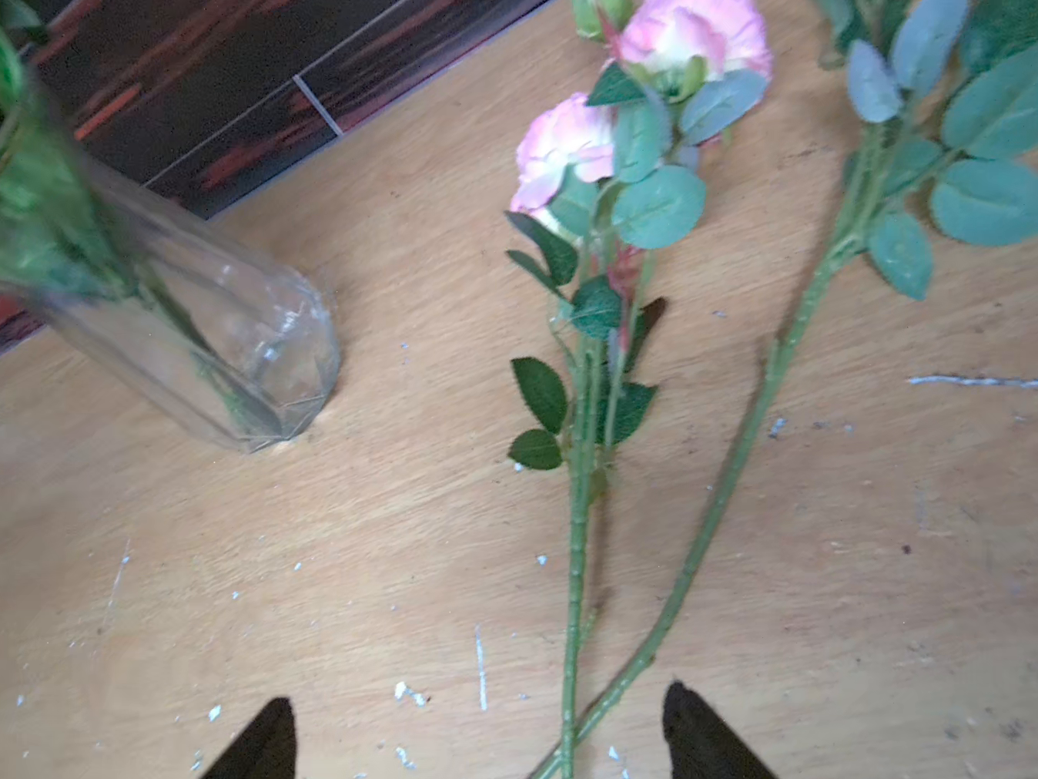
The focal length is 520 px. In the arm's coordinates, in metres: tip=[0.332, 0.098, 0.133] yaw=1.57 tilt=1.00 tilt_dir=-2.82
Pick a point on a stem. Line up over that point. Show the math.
Stem: pixel (847, 243)
Spot straight below the gripper: (617, 713)
Offset right in the image ≈ 0.113 m
Offset up in the image ≈ 0.157 m
Image right, in the arm's axes = (cos(yaw), sin(yaw)) = (cos(1.57), sin(1.57)) = (0.001, 1.000)
Image up, in the arm's axes = (-sin(yaw), cos(yaw)) = (-1.000, 0.001)
Move = offset right × image right + offset up × image up = 0.113 × (0.001, 1.000) + 0.157 × (-1.000, 0.001) = (-0.157, 0.113) m
New position = tip + move = (0.332, 0.098) + (-0.157, 0.113) = (0.175, 0.211) m
Distance to move = √((-0.157)² + 0.113²) = 0.193 m
Lined up already (within 0.02 m)? 0.193 ≥ 0.02, so no
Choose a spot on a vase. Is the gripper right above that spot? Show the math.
Vase: pixel (200, 320)
Spot straight below the gripper: (617, 713)
Offset right in the image ≈ -0.178 m
Offset up in the image ≈ 0.169 m
Image right, in the arm's axes = (cos(yaw), sin(yaw)) = (cos(1.57), sin(1.57)) = (0.001, 1.000)
Image up, in the arm's axes = (-sin(yaw), cos(yaw)) = (-1.000, 0.001)
Move = offset right × image right + offset up × image up = -0.178 × (0.001, 1.000) + 0.169 × (-1.000, 0.001) = (-0.169, -0.178) m
New position = tip + move = (0.332, 0.098) + (-0.169, -0.178) = (0.163, -0.080) m
Distance to move = √((-0.169)² + (-0.178)²) = 0.245 m
Lined up (within 0.02 m)? 0.245 ≥ 0.02, so no
